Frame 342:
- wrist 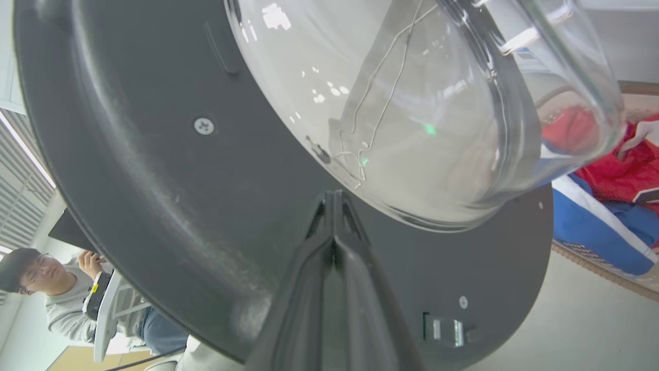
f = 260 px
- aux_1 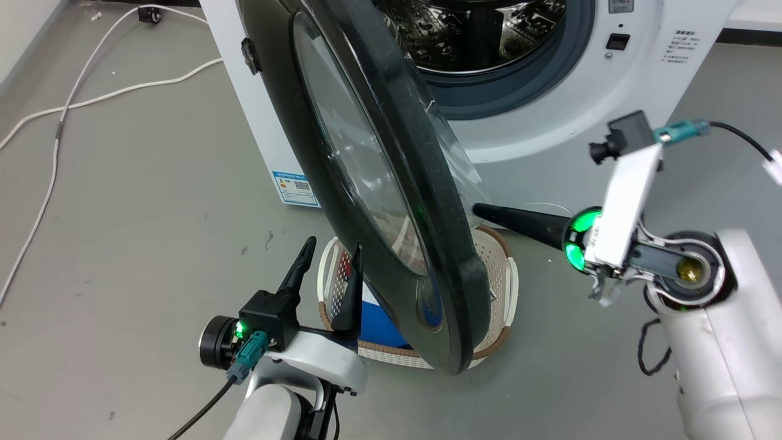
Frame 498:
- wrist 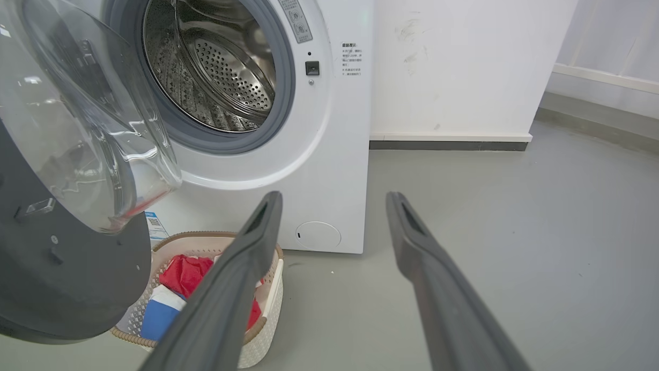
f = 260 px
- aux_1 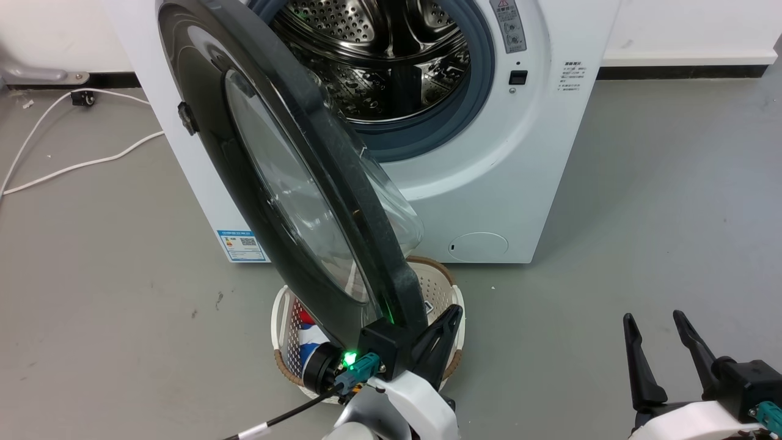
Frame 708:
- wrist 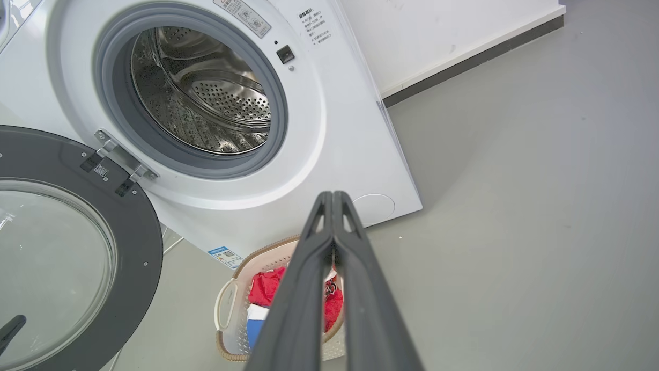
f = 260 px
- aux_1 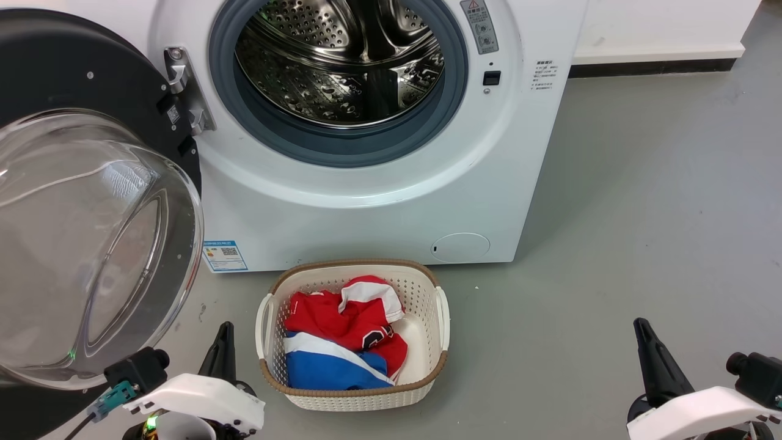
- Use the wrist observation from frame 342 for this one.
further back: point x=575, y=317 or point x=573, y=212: point x=575, y=317
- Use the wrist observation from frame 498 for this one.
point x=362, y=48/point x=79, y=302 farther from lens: point x=362, y=48
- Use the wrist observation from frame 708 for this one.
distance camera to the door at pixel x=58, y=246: 432 mm
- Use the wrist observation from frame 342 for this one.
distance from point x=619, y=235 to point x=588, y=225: 44 mm
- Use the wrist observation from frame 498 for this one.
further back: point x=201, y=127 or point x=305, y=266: point x=305, y=266
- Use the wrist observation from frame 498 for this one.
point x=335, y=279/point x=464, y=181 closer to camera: point x=335, y=279
